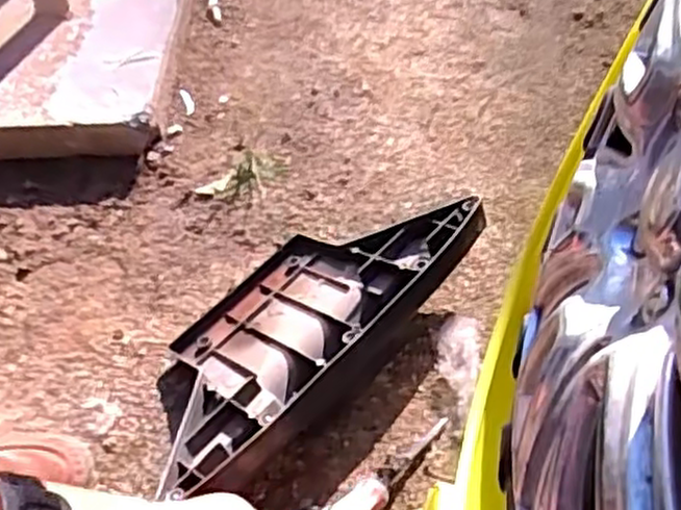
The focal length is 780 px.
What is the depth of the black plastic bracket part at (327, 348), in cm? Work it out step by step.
Edge pixels: (157, 493), (484, 206)
Actual size ≈ 35.2 cm
Apparent size = sqrt((484 - 157)^2 + (493 - 206)^2) = 435 px
Depth = focal length * actual size / apparent size = 780 * 35.2 / 435 = 63.1 cm
